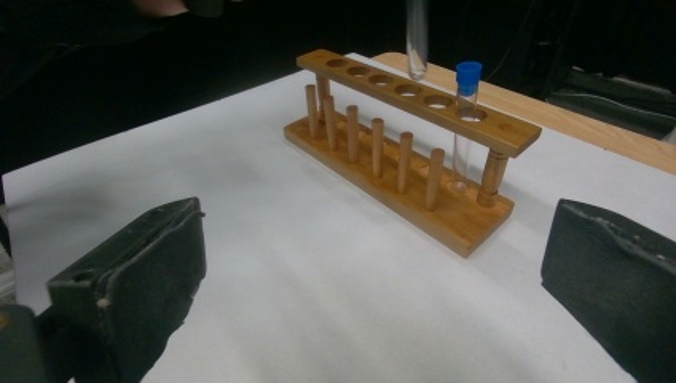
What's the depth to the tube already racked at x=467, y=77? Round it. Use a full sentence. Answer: The tube already racked at x=467, y=77 has a depth from the camera of 24 cm.
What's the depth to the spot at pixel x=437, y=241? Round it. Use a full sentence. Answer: The spot at pixel x=437, y=241 appears at a camera distance of 28 cm.
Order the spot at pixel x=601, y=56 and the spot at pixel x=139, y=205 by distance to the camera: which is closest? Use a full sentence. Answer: Comparing how far the spot at pixel x=601, y=56 and the spot at pixel x=139, y=205 are from the camera, the nearer is the spot at pixel x=139, y=205.
